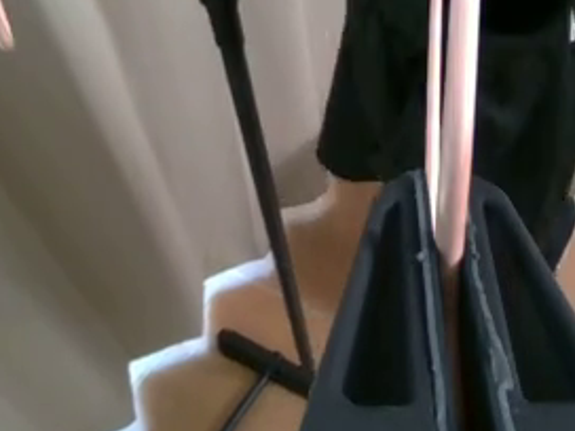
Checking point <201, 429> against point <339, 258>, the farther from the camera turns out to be point <339, 258>.
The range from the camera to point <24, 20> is 73.1 centimetres.
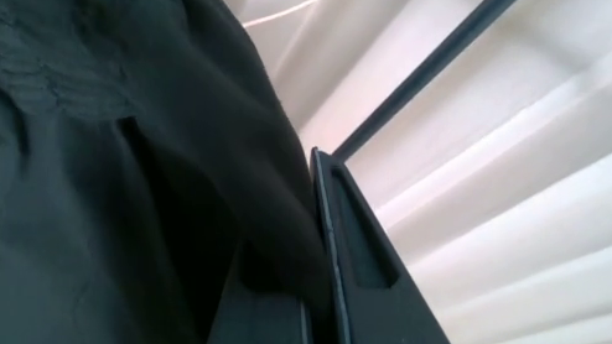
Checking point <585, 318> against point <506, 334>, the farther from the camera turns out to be point <506, 334>.
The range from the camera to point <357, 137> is 47.3 centimetres.
